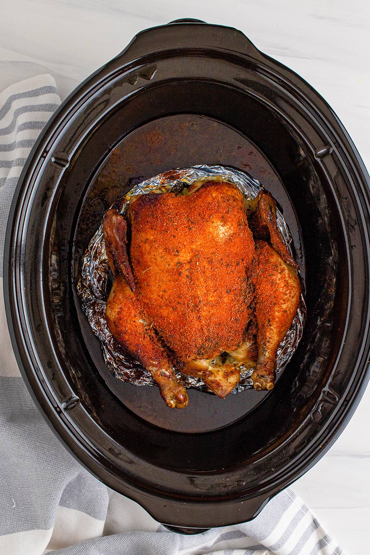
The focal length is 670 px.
Looking through the camera, the crock handle near column 189, row 40 is about 51.3 cm away.
As the crow flies, the aluminum foil near column 100, row 277 to the roasted whole chicken near column 201, row 287 is 10.5 cm.
The camera is separated from the roasted whole chicken by 50.0 cm.
The camera sees the aluminum foil at a depth of 56.4 cm.
